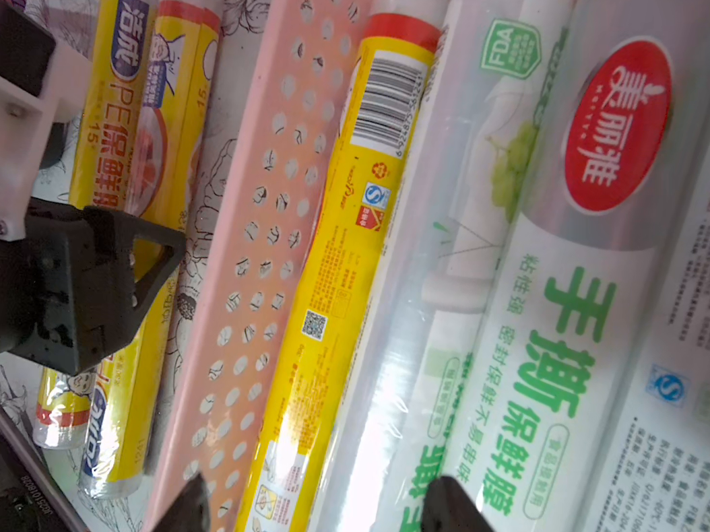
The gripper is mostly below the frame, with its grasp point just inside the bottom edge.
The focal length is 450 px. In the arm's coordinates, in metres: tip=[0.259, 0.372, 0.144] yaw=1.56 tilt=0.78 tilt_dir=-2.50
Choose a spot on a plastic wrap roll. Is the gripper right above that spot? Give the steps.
Plastic wrap roll: at (512, 6)
Spot straight below the gripper: (443, 420)
Error right in the image ≈ 0.032 m
Error up in the image ≈ 0.141 m
Image right, in the arm's axes = (cos(yaw), sin(yaw)) = (cos(1.56), sin(1.56)) = (0.011, 1.000)
Image up, in the arm's axes = (-sin(yaw), cos(yaw)) = (-1.000, 0.011)
Move = error right × image right + error up × image up = 0.032 × (0.011, 1.000) + 0.141 × (-1.000, 0.011) = (-0.141, 0.034) m
Goal = tip + move = (0.259, 0.372) + (-0.141, 0.034) = (0.118, 0.406) m
Length of the move = √((-0.141)² + 0.034²) = 0.145 m
Lined up (within 0.02 m)? 0.145 ≥ 0.02, so no
